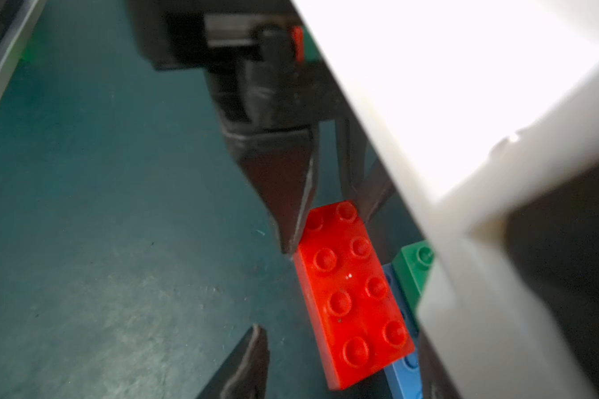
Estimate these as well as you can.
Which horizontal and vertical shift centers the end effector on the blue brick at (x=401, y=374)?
Right by 3.0 centimetres; down by 4.4 centimetres.

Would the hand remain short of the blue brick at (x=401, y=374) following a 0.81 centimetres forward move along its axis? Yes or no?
Yes.

